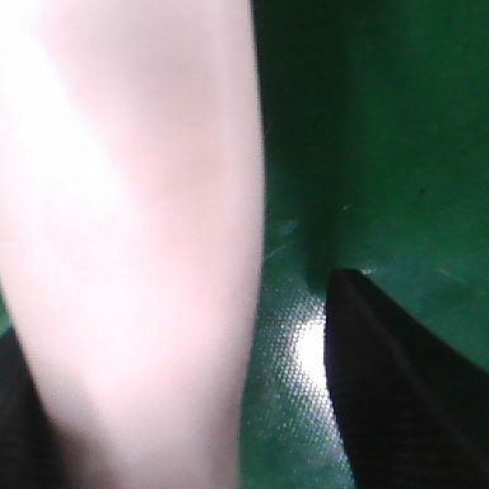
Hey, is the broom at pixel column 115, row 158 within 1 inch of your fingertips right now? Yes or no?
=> No
